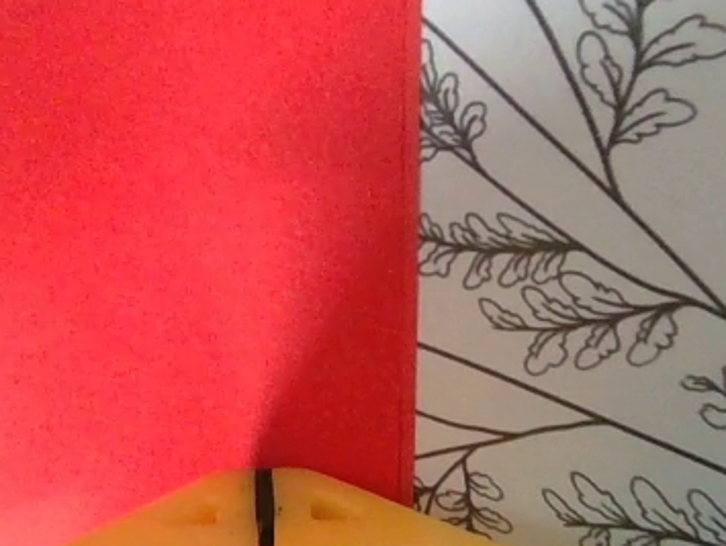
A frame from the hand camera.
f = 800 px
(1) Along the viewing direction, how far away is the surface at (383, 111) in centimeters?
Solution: 7
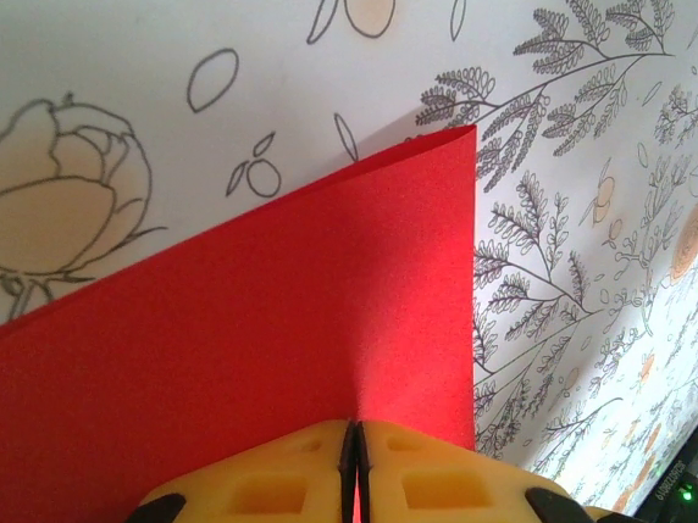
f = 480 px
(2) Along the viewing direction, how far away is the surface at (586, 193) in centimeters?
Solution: 13
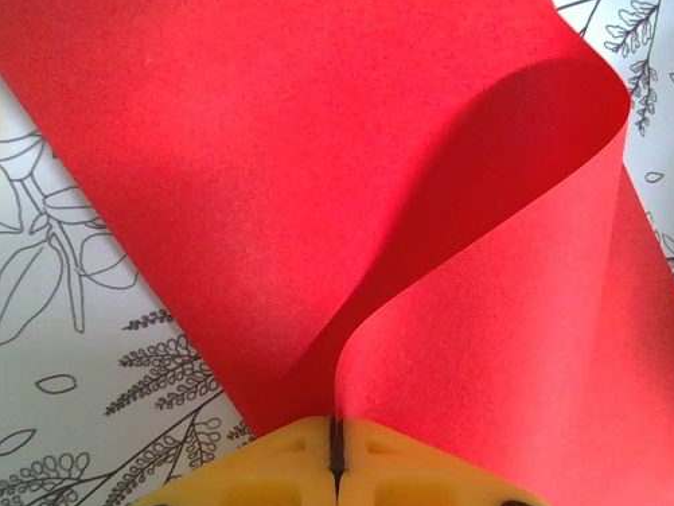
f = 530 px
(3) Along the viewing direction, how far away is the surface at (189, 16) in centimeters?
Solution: 8
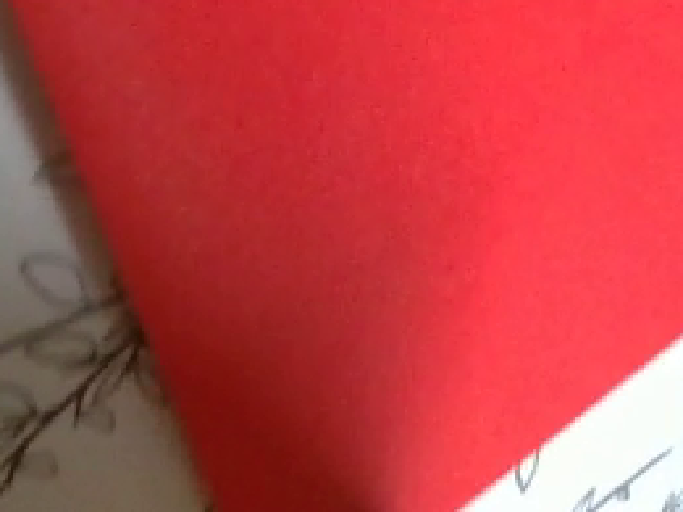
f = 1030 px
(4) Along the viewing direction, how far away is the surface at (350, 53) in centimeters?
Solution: 7
